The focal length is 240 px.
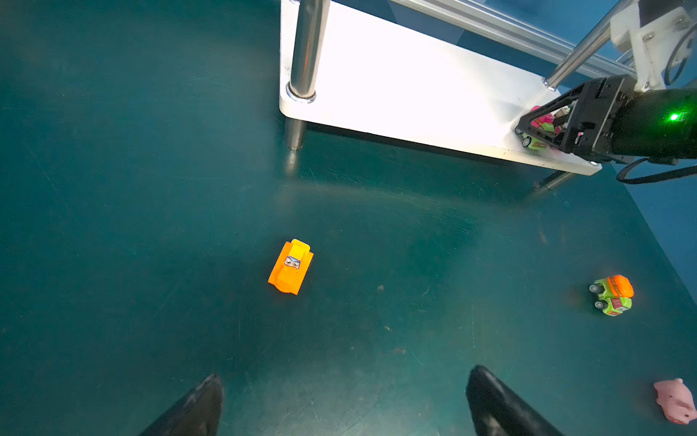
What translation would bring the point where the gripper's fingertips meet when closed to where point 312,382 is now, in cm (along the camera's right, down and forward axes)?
(-2.5, 6.2, 11.5)

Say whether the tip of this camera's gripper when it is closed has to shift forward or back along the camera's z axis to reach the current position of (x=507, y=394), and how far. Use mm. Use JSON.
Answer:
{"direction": "back", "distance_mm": 18}

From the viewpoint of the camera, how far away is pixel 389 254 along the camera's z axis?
28.1 centimetres

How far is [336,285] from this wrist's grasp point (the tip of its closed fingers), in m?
0.153

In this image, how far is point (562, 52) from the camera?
0.482 metres

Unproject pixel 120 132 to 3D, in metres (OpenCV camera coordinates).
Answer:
(-0.216, -0.098, 0.237)

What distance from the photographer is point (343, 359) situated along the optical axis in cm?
22.3

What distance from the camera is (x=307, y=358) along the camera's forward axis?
0.214 meters

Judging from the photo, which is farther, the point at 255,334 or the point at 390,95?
the point at 390,95

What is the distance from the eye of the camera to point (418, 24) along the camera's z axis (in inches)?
17.35

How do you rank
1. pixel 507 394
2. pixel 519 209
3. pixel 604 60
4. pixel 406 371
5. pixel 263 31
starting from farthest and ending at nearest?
pixel 604 60 > pixel 519 209 > pixel 263 31 > pixel 406 371 > pixel 507 394

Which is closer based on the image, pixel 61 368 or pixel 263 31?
pixel 61 368

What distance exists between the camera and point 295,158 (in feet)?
0.948

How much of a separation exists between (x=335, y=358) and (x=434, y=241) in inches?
7.08

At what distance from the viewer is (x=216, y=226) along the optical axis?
231 mm

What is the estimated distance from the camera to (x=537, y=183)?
1.414 feet

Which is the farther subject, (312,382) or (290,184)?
(290,184)

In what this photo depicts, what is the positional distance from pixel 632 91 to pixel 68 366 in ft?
1.670

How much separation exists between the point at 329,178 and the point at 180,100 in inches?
7.21

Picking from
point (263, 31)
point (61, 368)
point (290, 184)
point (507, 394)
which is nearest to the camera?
point (507, 394)

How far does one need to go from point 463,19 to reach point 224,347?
56.6 centimetres

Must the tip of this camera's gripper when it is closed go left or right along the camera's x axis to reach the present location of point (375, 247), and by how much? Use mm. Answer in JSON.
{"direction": "right", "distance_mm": 38}

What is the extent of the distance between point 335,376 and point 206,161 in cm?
23.4

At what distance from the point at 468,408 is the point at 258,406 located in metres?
0.201

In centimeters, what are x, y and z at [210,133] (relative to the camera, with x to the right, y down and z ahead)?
(-14.5, -10.9, 26.7)

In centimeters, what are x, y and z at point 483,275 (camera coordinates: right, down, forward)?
(18.1, 4.2, 31.3)

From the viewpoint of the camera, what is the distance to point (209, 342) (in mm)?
196
